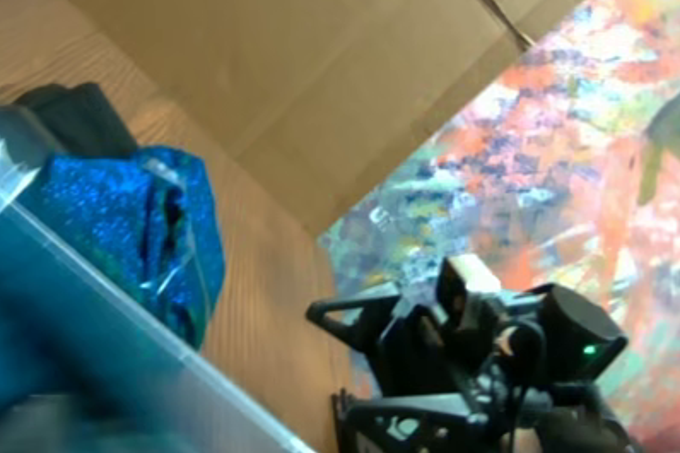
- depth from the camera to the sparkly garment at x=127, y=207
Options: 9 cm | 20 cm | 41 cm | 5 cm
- 41 cm
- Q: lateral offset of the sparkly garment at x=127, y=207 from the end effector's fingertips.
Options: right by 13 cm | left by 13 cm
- left by 13 cm
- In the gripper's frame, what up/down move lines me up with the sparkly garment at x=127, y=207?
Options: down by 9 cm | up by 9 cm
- down by 9 cm
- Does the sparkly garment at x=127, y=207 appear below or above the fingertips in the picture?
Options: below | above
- above
